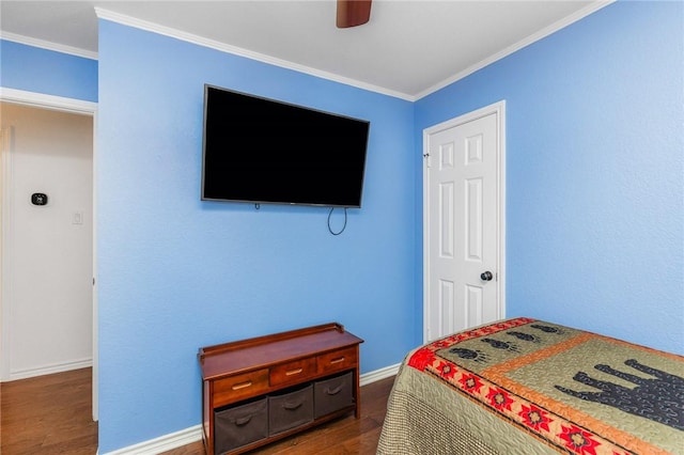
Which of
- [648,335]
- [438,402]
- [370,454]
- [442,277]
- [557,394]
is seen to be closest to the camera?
[557,394]

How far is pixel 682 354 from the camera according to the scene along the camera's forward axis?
4.58 feet

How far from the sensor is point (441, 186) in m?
2.61

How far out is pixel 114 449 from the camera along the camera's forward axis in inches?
68.2

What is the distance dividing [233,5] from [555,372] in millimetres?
2329

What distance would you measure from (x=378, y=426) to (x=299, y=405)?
578mm

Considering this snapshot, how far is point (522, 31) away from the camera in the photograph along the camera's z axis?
1.92 m

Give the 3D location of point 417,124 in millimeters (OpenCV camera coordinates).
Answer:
(707, -968, 2875)

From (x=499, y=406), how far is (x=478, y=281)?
4.57 ft

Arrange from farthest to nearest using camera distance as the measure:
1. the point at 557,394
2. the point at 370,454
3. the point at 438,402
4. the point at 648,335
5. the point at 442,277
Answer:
the point at 442,277, the point at 370,454, the point at 648,335, the point at 438,402, the point at 557,394

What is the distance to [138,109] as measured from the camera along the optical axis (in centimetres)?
181

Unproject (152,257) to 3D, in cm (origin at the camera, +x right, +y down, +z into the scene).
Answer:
(-114, 18, 184)

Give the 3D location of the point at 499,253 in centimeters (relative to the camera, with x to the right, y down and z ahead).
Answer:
(111, 18, 215)

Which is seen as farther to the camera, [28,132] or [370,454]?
[28,132]

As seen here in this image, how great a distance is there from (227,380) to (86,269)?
229 centimetres

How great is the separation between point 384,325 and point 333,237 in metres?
0.95

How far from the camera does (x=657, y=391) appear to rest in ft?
3.37

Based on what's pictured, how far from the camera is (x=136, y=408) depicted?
1.79m

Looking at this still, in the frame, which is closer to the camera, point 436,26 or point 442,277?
point 436,26

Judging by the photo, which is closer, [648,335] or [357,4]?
[357,4]

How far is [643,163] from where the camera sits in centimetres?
152

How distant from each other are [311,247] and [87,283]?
236 cm

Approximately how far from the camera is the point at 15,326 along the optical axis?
271 centimetres
